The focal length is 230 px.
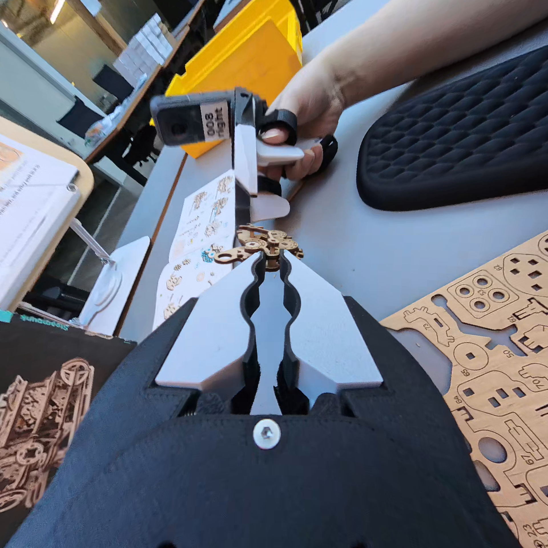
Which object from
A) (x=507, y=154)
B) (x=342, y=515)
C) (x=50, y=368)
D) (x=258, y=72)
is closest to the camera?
(x=342, y=515)

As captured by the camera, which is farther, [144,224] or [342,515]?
[144,224]

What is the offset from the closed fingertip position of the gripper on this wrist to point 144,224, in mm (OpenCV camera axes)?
(-290, -97, 362)

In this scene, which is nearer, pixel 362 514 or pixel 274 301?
pixel 362 514

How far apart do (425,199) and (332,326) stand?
0.528 ft

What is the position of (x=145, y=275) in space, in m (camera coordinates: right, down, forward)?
(-0.225, 0.003, 0.401)

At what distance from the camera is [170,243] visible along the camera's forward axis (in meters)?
0.404

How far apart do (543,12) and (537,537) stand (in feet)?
1.199

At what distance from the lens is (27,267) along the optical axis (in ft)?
0.946

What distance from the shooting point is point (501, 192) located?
0.526 ft

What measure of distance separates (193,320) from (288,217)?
0.691ft

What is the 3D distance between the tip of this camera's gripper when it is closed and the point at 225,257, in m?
0.038

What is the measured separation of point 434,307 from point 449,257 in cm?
4.0

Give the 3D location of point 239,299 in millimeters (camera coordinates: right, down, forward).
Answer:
(-14, 11, 94)

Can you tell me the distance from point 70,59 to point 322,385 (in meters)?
6.572

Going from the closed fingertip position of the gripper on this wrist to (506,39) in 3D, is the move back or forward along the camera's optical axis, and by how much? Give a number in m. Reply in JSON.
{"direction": "forward", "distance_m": 0.063}

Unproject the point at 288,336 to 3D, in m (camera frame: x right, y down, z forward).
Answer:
(0.005, 0.021, 0.078)

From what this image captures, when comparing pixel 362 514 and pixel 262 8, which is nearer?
pixel 362 514

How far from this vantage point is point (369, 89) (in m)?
0.241

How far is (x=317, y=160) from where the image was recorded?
0.805 ft

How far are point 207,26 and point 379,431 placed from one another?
20.807 ft

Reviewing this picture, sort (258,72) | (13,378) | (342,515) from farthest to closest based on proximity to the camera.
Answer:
(258,72) > (13,378) > (342,515)

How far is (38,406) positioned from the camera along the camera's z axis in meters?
0.220

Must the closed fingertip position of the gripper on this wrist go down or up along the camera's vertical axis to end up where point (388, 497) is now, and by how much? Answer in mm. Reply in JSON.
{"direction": "down", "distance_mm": 55}

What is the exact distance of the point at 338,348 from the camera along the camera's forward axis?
74mm

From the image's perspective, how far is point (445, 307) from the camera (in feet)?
0.498

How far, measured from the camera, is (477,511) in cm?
4.3
